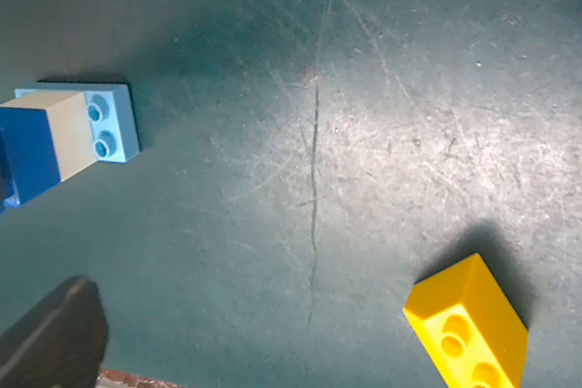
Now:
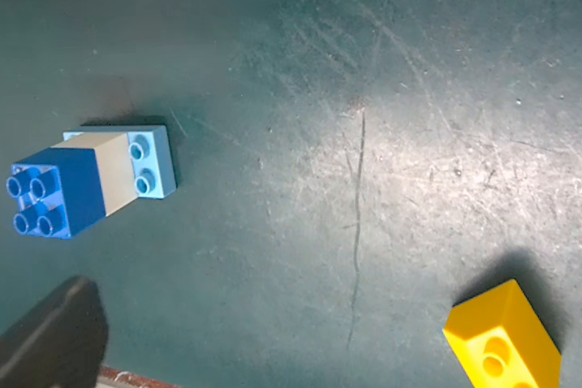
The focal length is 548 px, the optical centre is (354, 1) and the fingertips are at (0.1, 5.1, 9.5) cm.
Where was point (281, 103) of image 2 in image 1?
[230, 74]
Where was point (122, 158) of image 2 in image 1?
[79, 120]
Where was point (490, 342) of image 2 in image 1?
[449, 321]
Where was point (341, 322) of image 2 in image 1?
[300, 304]
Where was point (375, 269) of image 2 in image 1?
[333, 248]
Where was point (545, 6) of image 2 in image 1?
out of view
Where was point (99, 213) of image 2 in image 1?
[53, 178]
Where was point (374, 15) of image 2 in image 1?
out of view
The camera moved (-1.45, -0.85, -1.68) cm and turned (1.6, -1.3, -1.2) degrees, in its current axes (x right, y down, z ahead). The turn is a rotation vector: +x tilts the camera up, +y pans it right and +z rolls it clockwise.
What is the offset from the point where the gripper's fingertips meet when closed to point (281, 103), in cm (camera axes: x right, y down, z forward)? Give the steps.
Match in image 1: (230, 74)
Lens distortion: small
With the camera's turn undone = (230, 74) rotated by (-1.6, 1.3, 1.2) degrees = (241, 87)
Shift in x = 241 - 281 = -40 px
Pixels from centre = 241 - 354 = -113 px
Depth = (focal length * move right - pixels from centre * move ahead) / shift = (548 * (-1.45) - (-113) * (-1.68)) / (-40) = (-794.6 - 189.84) / (-40) = -984.44 / (-40) = 24.6 cm
Right of the camera ~ -3.3 cm
Down from the camera ~ 4.2 cm
From the fingertips = (right, down, depth) - fingertips = (-3.3, 4.2, 24.6) - (0.1, 5.1, 9.5) = (-3.4, -0.9, 15.1) cm
Would the fingertips close on that exact spot? no
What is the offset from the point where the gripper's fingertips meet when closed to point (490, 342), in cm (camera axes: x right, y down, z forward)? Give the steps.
Match in image 1: (449, 321)
Lens distortion: small
With the camera's turn undone = (449, 321) rotated by (-1.6, 1.3, 1.2) degrees = (457, 345)
Shift in x = 457 - 490 = -33 px
Pixels from centre = 457 - 354 = 103 px
Depth = (focal length * move right - pixels from centre * move ahead) / shift = (548 * (-1.45) - 103 * (-1.68)) / (-33) = (-794.6 - (-173.04)) / (-33) = -621.56 / (-33) = 18.8 cm
Right of the camera ~ 4.7 cm
Down from the camera ~ 10.9 cm
From the fingertips = (right, down, depth) - fingertips = (4.7, 10.9, 18.8) - (0.1, 5.1, 9.5) = (4.6, 5.8, 9.3) cm
Would the fingertips close on that exact spot? no
